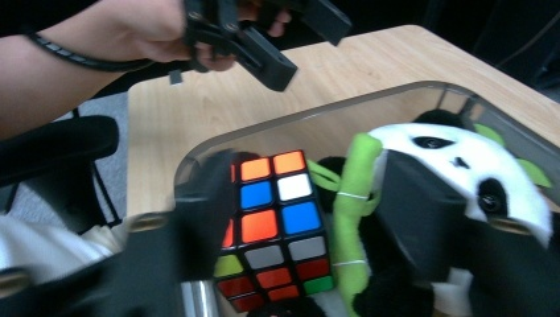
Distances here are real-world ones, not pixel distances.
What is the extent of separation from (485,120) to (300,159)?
0.502 ft

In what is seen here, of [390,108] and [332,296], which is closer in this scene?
[332,296]

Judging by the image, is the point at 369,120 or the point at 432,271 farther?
the point at 369,120

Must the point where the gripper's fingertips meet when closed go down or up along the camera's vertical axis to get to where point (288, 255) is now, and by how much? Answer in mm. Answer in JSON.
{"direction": "down", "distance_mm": 41}

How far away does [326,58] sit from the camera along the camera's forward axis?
536 millimetres

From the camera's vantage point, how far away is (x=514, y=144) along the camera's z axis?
20.1 centimetres

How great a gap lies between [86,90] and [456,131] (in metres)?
0.36

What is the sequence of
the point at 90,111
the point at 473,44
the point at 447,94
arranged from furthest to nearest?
1. the point at 90,111
2. the point at 473,44
3. the point at 447,94

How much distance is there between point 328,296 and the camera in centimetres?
16.0

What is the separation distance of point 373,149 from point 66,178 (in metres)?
0.51

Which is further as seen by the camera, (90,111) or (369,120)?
(90,111)

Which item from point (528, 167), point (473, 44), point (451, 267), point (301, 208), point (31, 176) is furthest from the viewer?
point (473, 44)

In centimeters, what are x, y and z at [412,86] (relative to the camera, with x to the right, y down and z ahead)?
(11.2, -6.0, 24.0)

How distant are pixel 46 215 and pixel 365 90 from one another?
1.28 metres

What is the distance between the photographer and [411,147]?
7.64 inches

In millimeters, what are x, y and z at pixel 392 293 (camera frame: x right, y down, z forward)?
(58, 69, 146)

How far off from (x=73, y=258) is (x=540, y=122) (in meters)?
0.61

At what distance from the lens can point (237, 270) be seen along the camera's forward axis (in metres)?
0.14

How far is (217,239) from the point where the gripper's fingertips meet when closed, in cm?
4.3

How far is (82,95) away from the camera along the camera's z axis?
0.32 metres

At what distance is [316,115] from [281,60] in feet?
0.17

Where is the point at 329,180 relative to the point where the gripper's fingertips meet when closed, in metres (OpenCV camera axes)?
(0.022, 0.007, 0.064)

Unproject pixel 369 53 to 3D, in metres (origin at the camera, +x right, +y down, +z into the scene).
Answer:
(0.170, -0.198, 0.542)

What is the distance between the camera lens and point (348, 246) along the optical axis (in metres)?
0.16

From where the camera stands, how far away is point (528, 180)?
0.18m

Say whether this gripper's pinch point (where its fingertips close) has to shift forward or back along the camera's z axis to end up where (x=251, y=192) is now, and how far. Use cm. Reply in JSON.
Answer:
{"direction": "forward", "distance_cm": 4.5}

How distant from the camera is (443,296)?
0.511ft
